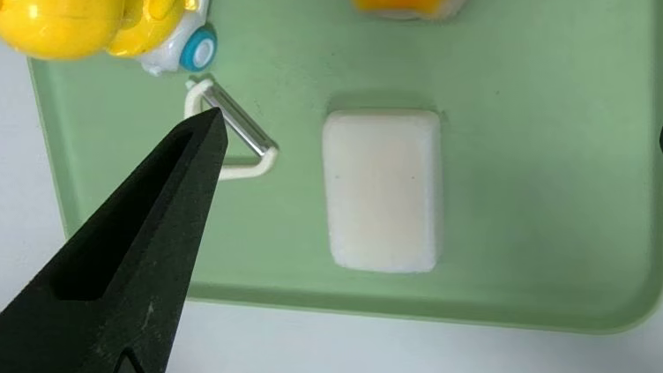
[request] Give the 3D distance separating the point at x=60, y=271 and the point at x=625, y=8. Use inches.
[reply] approx. 10.1 in
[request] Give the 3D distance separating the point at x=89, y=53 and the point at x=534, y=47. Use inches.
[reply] approx. 8.2 in
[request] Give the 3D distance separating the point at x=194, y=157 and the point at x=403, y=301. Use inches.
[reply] approx. 9.9 in
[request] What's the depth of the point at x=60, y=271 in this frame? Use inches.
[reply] approx. 3.2 in
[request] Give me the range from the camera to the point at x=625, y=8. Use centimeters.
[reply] approx. 24.7 cm
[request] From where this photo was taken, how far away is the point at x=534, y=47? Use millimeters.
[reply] approx. 268 mm
